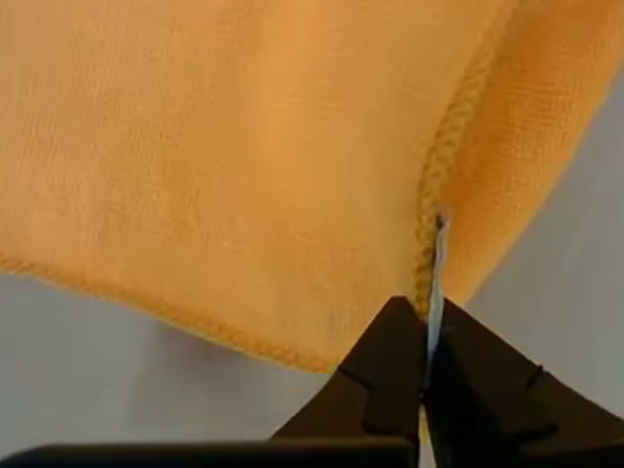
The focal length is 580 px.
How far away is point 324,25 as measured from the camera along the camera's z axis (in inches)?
5.82

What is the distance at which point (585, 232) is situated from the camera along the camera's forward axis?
157mm

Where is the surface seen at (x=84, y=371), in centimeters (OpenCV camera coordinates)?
(-6.2, 3.8, 16.3)

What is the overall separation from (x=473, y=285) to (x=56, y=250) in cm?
11.2

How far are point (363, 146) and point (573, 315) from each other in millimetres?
78

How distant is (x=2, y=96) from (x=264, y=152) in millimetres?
67

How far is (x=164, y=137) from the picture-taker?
0.502 ft

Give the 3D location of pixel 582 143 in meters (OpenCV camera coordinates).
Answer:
(0.075, -0.025, 0.154)

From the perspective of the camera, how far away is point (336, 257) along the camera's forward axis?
0.506ft

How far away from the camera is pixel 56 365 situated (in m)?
0.16

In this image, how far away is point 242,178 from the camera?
0.505 feet

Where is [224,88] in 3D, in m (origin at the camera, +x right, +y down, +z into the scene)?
(-0.022, -0.038, 0.151)

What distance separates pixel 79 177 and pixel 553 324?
13.6 cm

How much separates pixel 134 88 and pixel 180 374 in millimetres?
78

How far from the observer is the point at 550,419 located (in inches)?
2.38

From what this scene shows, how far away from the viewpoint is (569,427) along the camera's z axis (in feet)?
0.19

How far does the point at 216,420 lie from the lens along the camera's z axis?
6.48 inches
